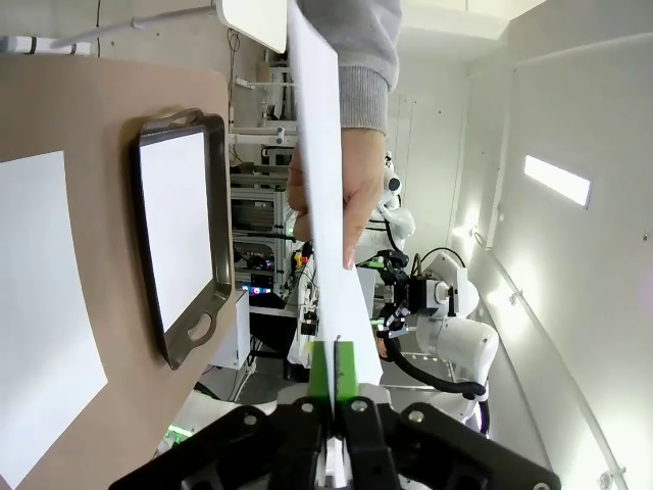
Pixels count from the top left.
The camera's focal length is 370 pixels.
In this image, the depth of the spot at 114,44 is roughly 1.41 metres.
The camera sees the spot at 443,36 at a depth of 3.59 metres.
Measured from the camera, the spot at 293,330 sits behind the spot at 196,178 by 2.10 metres.
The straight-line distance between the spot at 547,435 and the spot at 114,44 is 3.67 metres.
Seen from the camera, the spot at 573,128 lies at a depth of 2.18 metres.
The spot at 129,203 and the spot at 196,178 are 0.20 metres apart.
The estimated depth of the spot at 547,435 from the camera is 2.12 metres.
